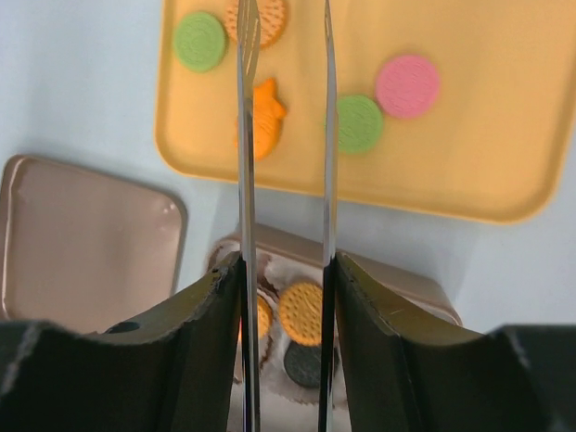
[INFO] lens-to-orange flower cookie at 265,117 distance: 28 cm
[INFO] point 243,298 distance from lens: 13 cm
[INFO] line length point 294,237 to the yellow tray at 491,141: 16 cm
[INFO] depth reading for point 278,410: 31 cm
